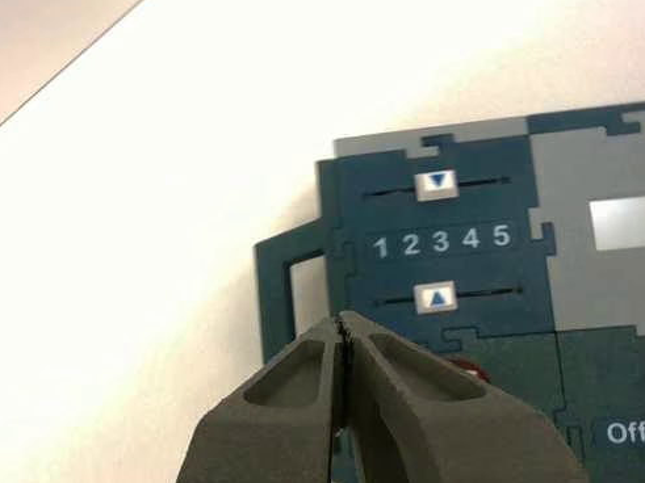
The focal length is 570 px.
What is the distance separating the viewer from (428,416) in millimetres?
83

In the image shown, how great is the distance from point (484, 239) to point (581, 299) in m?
0.054

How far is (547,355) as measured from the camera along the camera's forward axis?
0.280 m

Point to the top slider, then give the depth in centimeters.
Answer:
(436, 185), 28.8 centimeters

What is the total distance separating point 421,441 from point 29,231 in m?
0.393

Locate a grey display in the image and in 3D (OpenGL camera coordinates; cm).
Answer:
(643,221), at (15.6, 1.0, -28.2)

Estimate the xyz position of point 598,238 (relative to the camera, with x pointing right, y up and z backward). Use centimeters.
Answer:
(13.5, 0.2, -28.4)

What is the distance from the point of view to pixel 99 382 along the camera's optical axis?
37.8 centimetres

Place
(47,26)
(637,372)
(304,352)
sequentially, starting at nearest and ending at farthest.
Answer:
(304,352) → (637,372) → (47,26)

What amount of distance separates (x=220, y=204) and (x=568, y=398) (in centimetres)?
23.8

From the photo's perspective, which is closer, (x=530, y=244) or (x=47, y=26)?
(x=530, y=244)

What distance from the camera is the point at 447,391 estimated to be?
0.093 meters

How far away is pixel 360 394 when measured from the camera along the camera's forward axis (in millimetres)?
122

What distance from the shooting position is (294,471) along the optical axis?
0.235 ft

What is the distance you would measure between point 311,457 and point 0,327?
0.392 metres

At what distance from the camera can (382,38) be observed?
39.2 cm

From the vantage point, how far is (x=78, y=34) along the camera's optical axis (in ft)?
1.295

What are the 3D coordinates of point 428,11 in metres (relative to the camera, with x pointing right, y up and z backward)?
(0.072, 0.158, -0.391)
